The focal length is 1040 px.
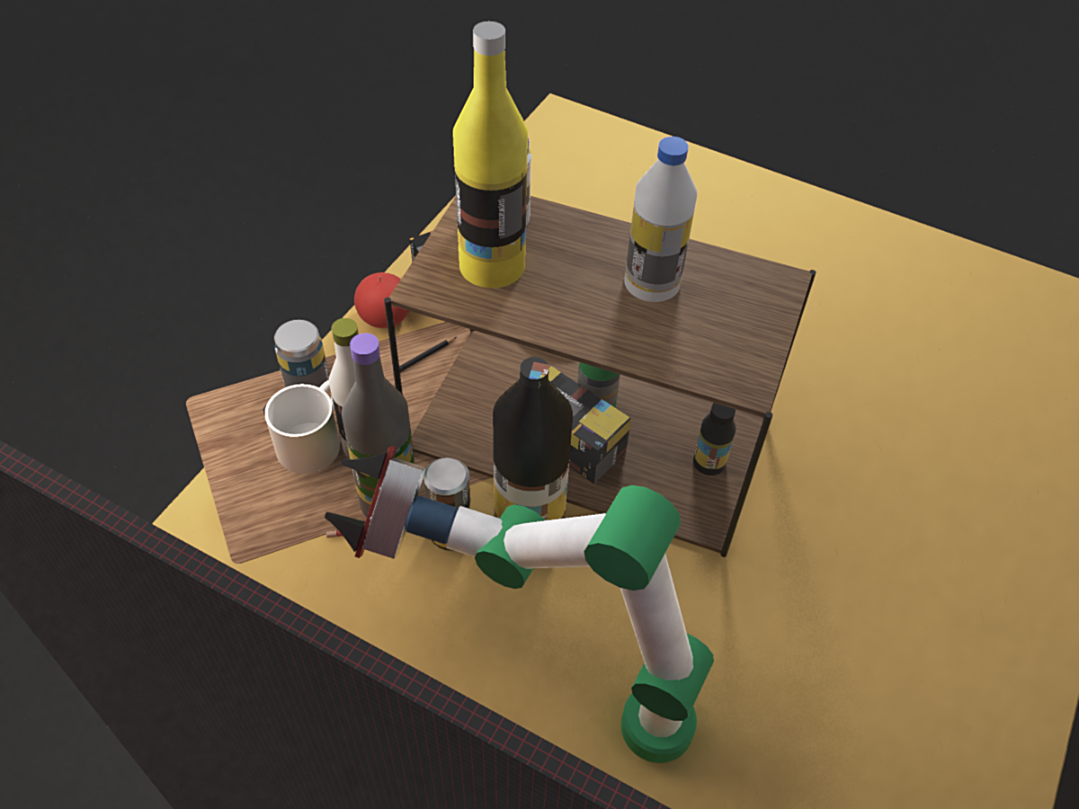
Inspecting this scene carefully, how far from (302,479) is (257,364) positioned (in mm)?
1102

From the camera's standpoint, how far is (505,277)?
1172 millimetres

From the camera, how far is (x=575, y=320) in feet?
3.783

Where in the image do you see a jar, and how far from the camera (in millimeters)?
(300,354), 1369 millimeters

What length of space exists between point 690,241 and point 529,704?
570mm

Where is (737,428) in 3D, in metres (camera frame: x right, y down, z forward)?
(0.270, 0.032, 1.416)

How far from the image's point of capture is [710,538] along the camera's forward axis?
4.287 feet

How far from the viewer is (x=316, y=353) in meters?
1.385

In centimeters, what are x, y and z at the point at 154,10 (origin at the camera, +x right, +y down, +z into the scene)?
(-121.4, -124.2, 327.7)

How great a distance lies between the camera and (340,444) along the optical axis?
1391 mm

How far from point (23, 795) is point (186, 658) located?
112.7 cm

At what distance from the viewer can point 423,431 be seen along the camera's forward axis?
1.399 metres

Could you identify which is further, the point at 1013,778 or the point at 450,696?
the point at 1013,778

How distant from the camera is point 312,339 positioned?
54.13 inches

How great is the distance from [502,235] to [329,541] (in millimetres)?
453

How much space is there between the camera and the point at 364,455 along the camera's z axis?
3.941 ft

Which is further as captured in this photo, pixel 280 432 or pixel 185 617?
pixel 280 432

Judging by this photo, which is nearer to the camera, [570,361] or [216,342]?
[570,361]

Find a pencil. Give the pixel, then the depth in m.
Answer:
(425,354), 1.483 m
